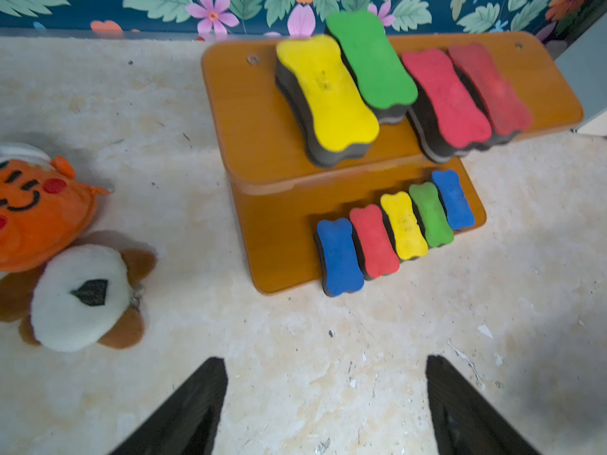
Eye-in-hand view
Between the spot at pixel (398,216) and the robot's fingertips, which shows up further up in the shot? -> the spot at pixel (398,216)
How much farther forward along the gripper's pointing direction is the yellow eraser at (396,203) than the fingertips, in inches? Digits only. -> 8.1
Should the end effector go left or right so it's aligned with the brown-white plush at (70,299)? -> left
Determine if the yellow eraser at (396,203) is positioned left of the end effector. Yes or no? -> no
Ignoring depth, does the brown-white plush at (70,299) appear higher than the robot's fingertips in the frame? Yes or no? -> yes
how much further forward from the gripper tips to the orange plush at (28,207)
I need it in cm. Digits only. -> 11.3
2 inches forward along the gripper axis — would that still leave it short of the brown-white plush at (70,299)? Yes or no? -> yes
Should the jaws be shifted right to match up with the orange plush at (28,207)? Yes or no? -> no
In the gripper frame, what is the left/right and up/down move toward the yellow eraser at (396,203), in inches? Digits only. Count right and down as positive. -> 2.9, 1.2
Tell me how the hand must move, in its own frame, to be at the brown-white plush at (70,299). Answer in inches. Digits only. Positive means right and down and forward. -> -7.5, 1.9, 3.4
